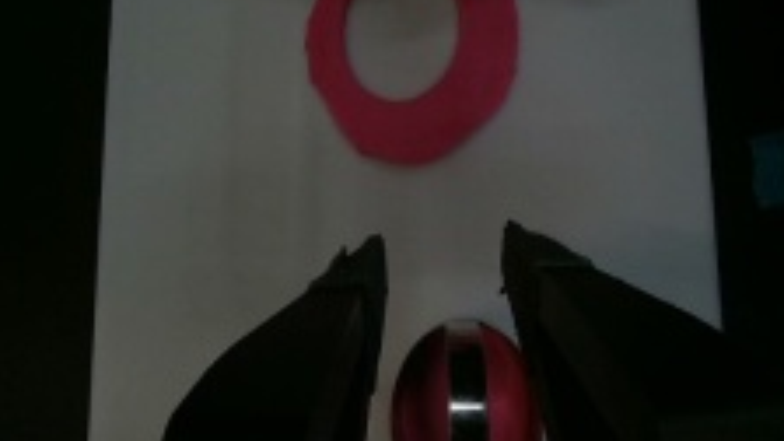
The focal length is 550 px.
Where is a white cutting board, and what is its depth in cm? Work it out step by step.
Position in the image: (229, 187)
Endpoints: (108, 189), (710, 197)
Size in pixels = √((710 - 108)² + (197 - 189)²) = 602 px
Physical size ≈ 24.9 cm
Depth = focal length · physical size / size in pixels = 550 · 24.9 / 602 = 22.7 cm
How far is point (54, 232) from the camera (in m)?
0.231
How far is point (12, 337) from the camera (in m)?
0.226
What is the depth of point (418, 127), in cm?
22.6
